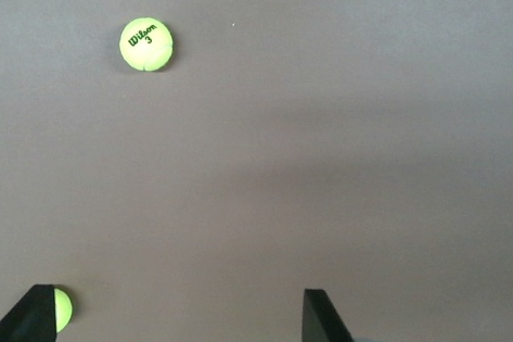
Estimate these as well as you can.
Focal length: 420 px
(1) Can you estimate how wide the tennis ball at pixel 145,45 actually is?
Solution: Approximately 6.6 centimetres
